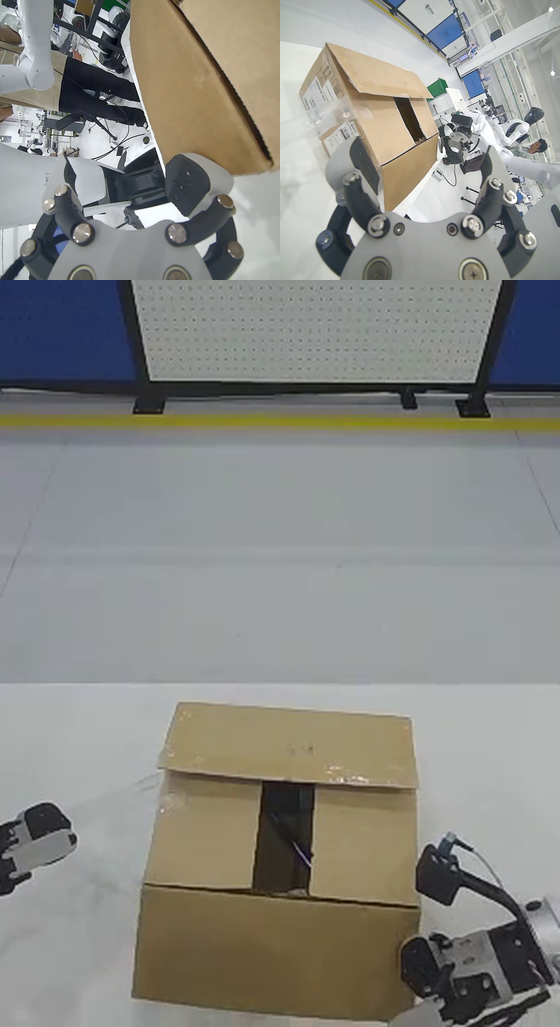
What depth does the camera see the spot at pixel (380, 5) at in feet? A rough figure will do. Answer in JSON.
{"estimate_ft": 7}
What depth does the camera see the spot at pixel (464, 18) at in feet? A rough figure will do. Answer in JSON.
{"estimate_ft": 13}
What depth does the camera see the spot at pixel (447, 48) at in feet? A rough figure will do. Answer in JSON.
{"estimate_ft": 14}
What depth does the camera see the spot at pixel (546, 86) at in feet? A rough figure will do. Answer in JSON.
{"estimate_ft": 14}
